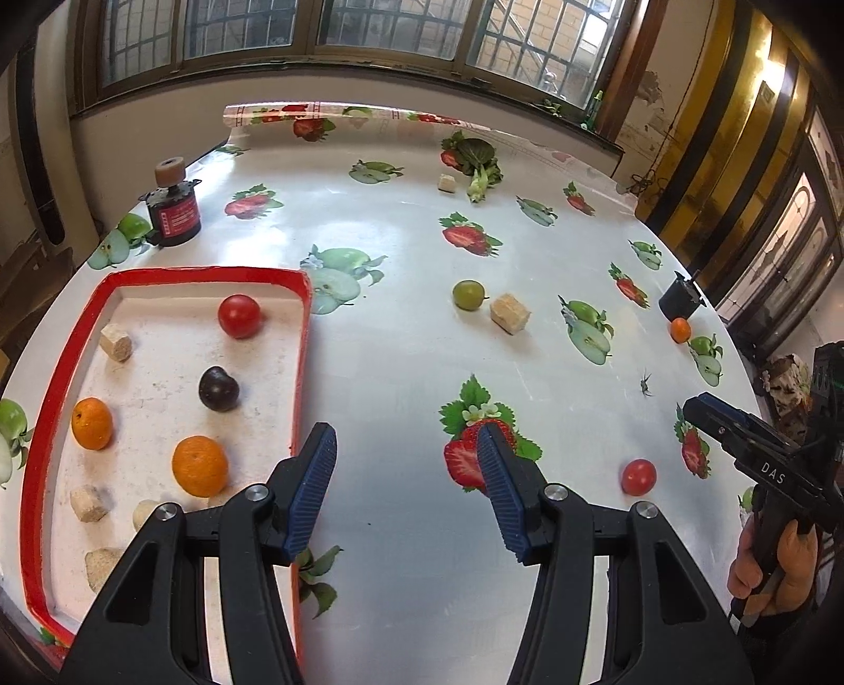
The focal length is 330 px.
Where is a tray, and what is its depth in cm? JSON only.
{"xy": [165, 307], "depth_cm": 22.1}
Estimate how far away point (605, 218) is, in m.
0.544
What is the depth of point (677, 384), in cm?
29.1
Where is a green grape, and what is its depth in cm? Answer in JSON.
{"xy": [467, 293], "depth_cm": 27.0}
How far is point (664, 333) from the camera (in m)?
0.349
